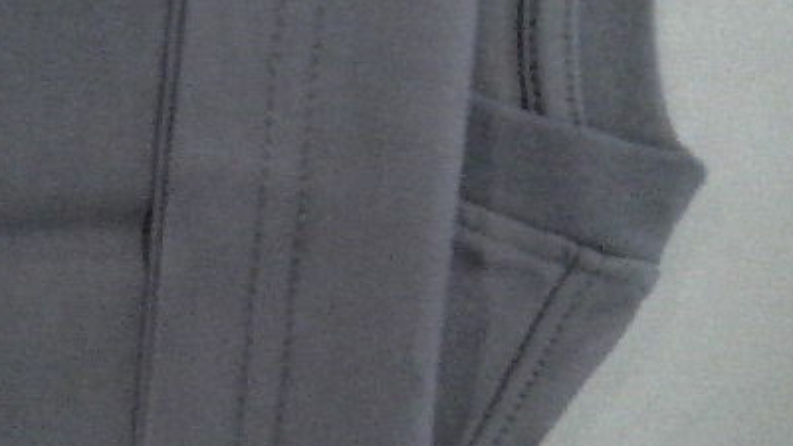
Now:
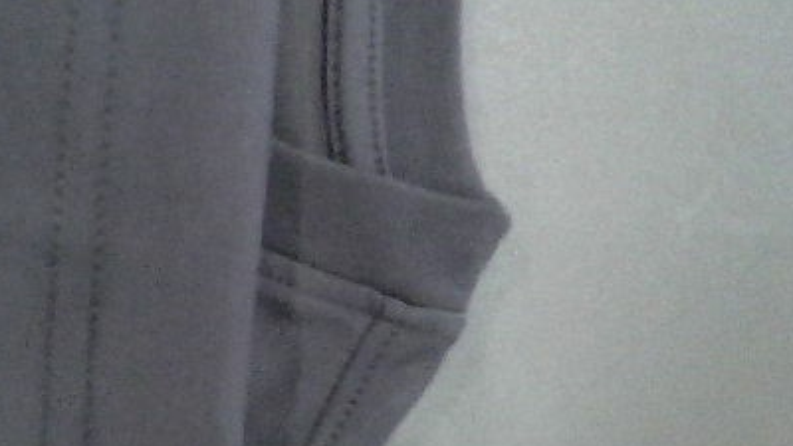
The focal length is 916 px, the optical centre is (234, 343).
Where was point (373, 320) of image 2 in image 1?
[568, 269]
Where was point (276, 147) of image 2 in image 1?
[474, 99]
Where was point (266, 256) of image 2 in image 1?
[462, 206]
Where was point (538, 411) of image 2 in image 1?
[731, 365]
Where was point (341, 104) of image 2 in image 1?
[538, 56]
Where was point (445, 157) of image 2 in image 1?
[639, 109]
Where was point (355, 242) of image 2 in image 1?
[551, 192]
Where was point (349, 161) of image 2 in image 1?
[545, 113]
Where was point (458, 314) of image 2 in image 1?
[653, 264]
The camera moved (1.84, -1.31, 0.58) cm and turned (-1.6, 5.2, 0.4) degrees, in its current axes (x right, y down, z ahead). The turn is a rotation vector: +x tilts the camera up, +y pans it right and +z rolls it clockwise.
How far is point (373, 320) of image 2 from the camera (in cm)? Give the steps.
Match in image 1: (568, 269)
Lens distortion: small
With the camera's turn undone = (568, 269) rotated by (1.6, -5.2, -0.4) degrees = (477, 244)
Disparity in x = 477 - 373 = 104 px
Pixels from centre = 477 - 234 = 243 px
Depth = (focal length * move right - pixels from centre * move ahead) / disparity = (916 * 1.84 - 243 * 0.58) / 104 = (1685.44 - 140.94) / 104 = 1544.5 / 104 = 14.9 cm
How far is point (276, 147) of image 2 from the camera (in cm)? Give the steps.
Match in image 1: (474, 99)
Lens distortion: small
With the camera's turn undone = (474, 99) rotated by (1.6, -5.2, -0.4) degrees = (387, 75)
Disparity in x = 387 - 276 = 111 px
Pixels from centre = 387 - 234 = 153 px
Depth = (focal length * move right - pixels from centre * move ahead) / disparity = (916 * 1.84 - 153 * 0.58) / 111 = (1685.44 - 88.74) / 111 = 1596.7 / 111 = 14.4 cm
